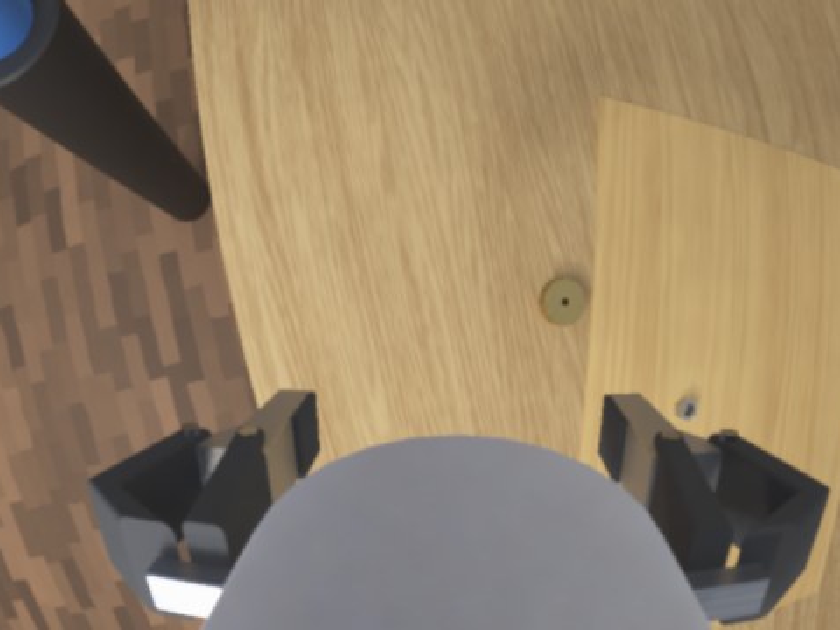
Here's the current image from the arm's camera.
How far must the fingertips go to be at the gear seen at 555,298? about 23.4 cm
What's the vertical misalignment between the gripper heading and the point at 599,224, seen in the wrist cam? up 4.3 cm
Before grasping the point at 286,0, what lateral and vertical alignment move is needed? left 11.9 cm / up 20.2 cm
if the hand moves 14 cm straight ahead, does it still fall short of the nut seen at 681,408 yes
